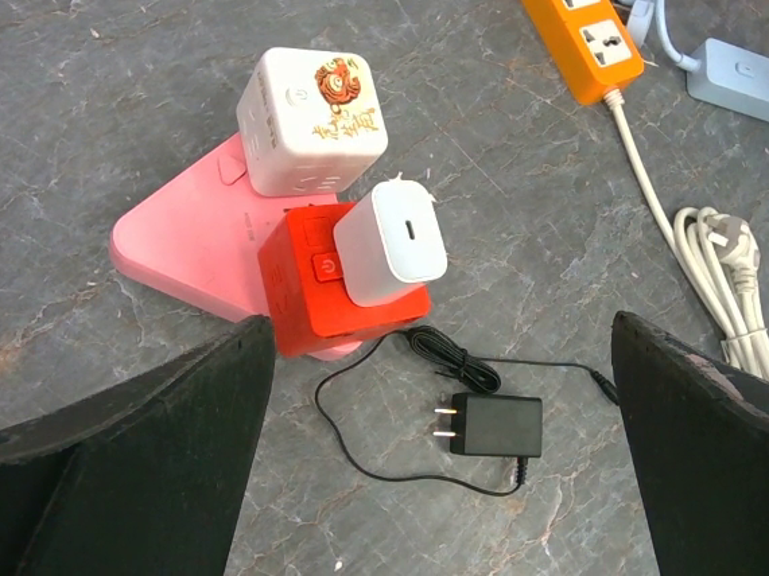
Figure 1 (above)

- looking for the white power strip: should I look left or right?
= right
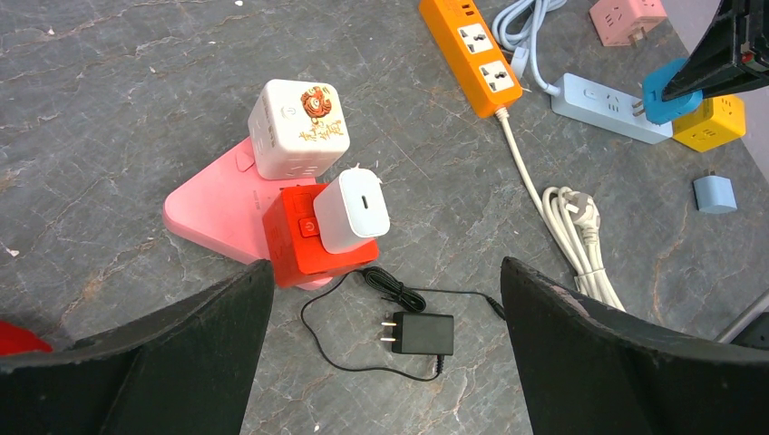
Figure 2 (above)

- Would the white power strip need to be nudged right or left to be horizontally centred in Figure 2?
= left
